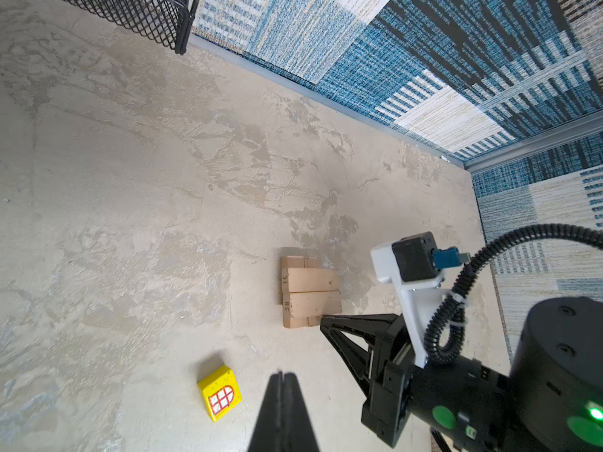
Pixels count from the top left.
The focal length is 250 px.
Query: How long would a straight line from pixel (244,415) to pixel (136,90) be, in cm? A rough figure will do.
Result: Around 32 cm, point to point.
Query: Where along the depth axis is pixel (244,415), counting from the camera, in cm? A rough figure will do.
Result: Its depth is about 25 cm.
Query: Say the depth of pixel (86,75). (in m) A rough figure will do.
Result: It's about 0.22 m away.
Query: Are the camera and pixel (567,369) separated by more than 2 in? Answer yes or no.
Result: yes
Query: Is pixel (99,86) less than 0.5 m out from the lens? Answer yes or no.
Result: yes
